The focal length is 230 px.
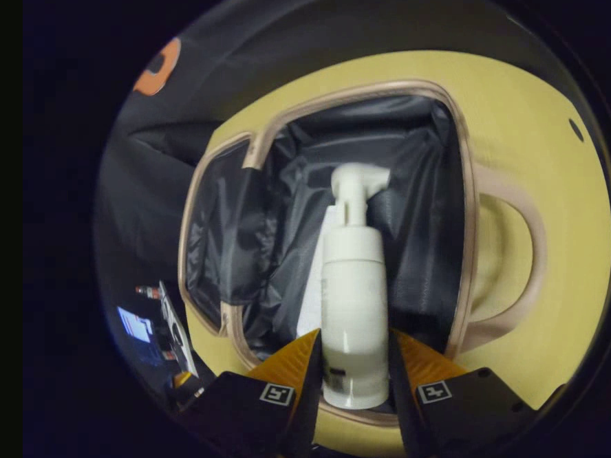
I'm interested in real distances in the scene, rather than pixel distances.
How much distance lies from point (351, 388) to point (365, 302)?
0.061 metres

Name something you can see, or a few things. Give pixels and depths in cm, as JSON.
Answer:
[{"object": "white pump bottle", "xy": [353, 291], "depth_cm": 11.6}]

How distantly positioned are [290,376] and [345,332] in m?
0.042

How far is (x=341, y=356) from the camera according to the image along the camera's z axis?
0.102 m

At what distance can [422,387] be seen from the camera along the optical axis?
5.6 centimetres

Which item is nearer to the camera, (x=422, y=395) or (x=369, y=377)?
(x=422, y=395)

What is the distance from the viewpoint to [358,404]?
0.091 m

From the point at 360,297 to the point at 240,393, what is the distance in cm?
8.3

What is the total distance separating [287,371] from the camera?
8.6 cm

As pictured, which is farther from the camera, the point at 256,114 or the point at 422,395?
the point at 256,114

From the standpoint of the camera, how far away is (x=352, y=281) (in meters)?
0.119

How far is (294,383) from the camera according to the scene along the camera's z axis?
0.076 meters

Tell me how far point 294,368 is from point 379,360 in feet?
0.156

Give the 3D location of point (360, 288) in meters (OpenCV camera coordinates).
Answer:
(0.029, 0.036, 0.116)

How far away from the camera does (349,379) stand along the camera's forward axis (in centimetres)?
9.8

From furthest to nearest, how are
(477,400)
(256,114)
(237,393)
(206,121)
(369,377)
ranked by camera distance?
(206,121) > (256,114) > (369,377) > (237,393) > (477,400)

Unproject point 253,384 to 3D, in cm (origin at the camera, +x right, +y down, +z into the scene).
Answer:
(-2.5, 6.9, 6.9)

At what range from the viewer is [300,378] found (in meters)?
0.080
